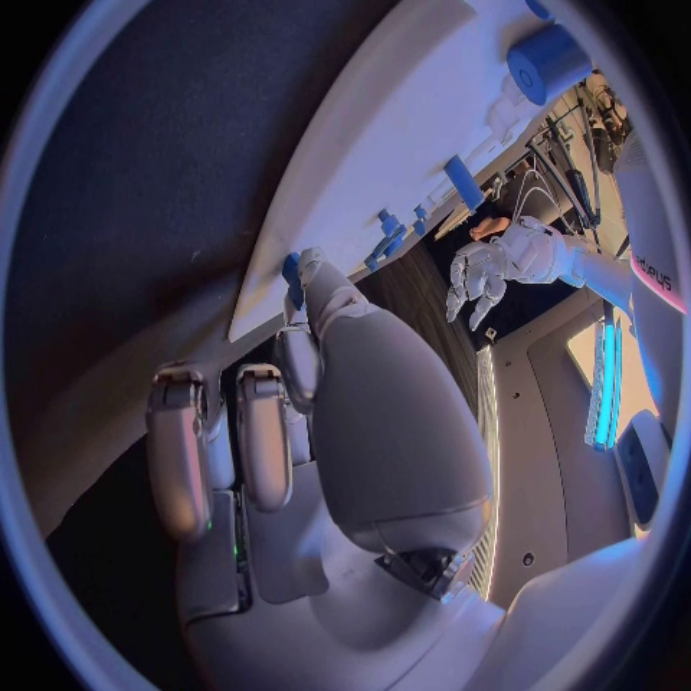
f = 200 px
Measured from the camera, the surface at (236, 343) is 7.8 inches away.
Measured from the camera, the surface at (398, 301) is 44.8 inches away.
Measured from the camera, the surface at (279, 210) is 3.2 inches away.
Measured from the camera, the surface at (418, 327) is 48.5 inches away.
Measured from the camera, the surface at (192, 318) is 4.0 inches away.
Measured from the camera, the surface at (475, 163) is 6.9 inches away.
